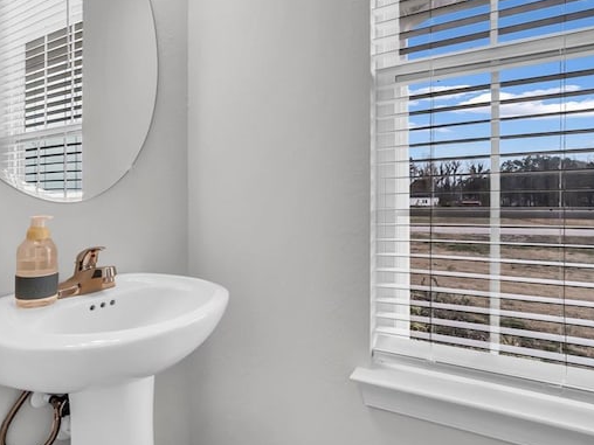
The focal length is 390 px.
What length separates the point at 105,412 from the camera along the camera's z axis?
2.80ft

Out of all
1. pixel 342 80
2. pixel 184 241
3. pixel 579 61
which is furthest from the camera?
pixel 184 241

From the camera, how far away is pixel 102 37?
108 centimetres

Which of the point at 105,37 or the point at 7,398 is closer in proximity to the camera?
the point at 7,398

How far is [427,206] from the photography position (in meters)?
1.02

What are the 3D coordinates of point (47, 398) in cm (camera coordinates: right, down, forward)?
(-58, 41, 90)

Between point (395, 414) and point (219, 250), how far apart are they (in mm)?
700

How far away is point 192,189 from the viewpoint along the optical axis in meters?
1.33

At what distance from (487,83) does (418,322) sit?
24.6 inches

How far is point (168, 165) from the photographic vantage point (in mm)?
1265

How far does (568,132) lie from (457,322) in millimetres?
497

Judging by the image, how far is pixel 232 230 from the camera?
49.8 inches

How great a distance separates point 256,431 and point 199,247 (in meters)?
0.61

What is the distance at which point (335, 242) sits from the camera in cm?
110

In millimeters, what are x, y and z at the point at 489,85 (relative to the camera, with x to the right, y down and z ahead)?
(458, -327, 943)

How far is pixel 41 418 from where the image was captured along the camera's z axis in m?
0.96

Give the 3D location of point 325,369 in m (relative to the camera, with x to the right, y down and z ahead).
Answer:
(0.08, 0.42, 1.13)

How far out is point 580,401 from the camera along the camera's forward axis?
873 millimetres

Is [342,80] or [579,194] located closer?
[579,194]

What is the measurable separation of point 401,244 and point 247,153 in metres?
0.54

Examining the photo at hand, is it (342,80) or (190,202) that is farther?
(190,202)

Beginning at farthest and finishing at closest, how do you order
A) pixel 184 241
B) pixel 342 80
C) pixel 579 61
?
pixel 184 241, pixel 342 80, pixel 579 61

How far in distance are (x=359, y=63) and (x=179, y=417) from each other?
126 centimetres
